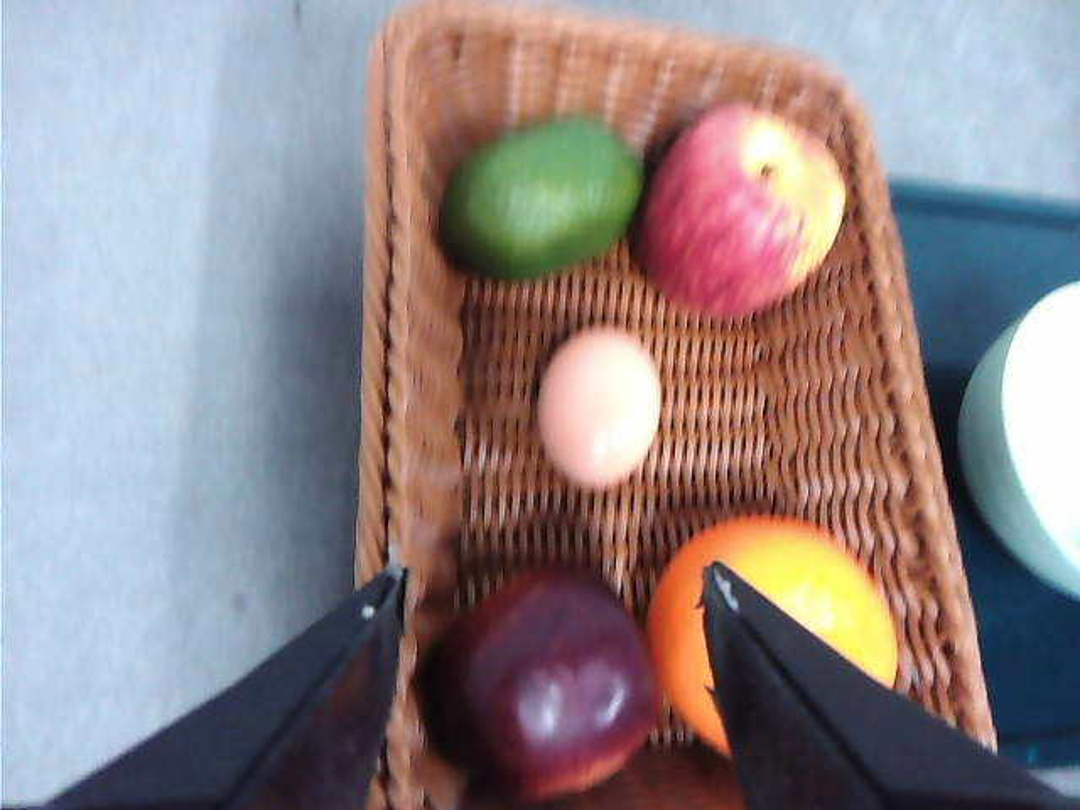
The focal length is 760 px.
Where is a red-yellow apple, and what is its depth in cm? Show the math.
Position in the image: (745, 206)
Endpoints: (694, 307), (787, 122)
Apparent size = sqrt((787 - 694)^2 + (307 - 122)^2) = 207 px
Physical size ≈ 7.6 cm
Distance = focal length * physical size / apparent size = 760 * 7.6 / 207 = 27.9 cm
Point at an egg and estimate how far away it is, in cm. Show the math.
Position in the image: (598, 409)
Endpoints: (599, 328), (599, 486)
Apparent size = 486 - 328 = 158 px
Physical size ≈ 5.8 cm
Distance = focal length * physical size / apparent size = 760 * 5.8 / 158 = 27.9 cm
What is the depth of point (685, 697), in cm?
24.0
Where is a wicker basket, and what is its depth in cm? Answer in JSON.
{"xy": [797, 414], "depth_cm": 31.1}
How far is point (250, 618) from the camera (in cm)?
25.9
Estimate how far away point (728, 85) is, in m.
0.312
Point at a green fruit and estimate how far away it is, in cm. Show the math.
Position in the image: (542, 201)
Endpoints: (442, 239), (638, 160)
Apparent size = sqrt((638 - 442)^2 + (239 - 160)^2) = 211 px
Physical size ≈ 7.7 cm
Distance = focal length * physical size / apparent size = 760 * 7.7 / 211 = 27.7 cm
